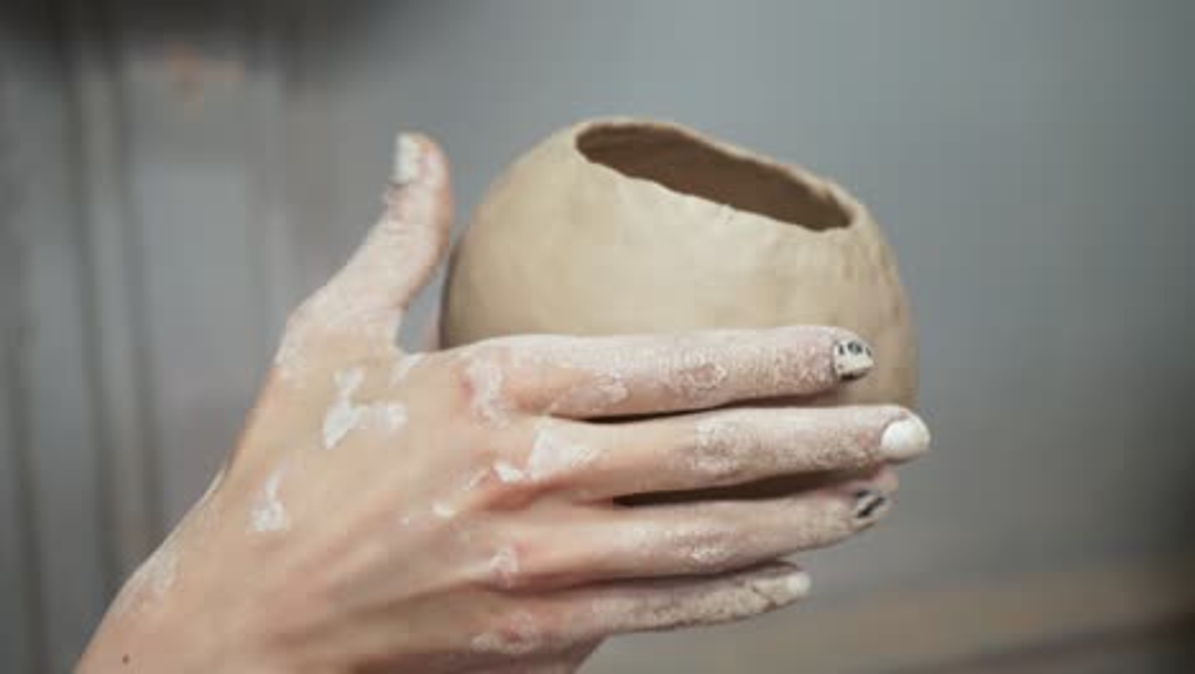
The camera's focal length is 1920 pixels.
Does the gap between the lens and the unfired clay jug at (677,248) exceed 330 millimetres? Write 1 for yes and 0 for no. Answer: 1
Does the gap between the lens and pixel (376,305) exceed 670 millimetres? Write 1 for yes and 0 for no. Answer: 0
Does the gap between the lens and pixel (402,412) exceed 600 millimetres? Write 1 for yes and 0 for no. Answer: 0
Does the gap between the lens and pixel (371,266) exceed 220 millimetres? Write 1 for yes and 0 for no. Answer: 1
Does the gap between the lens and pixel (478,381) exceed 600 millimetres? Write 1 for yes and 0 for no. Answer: 0
